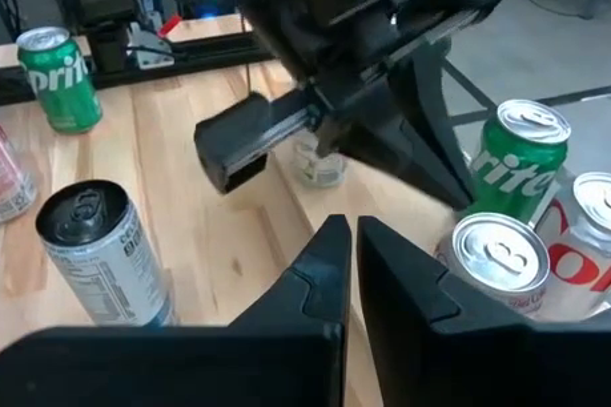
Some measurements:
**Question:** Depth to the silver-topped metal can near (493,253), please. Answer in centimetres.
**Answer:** 24.2 centimetres

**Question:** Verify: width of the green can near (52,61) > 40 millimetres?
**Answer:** Yes

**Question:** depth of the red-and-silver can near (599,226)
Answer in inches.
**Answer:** 10.3 inches

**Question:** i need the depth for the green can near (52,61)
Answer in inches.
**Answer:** 19.3 inches

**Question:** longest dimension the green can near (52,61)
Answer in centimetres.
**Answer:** 13.3 centimetres

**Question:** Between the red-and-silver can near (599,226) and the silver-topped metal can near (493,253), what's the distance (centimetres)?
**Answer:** 7.6 centimetres

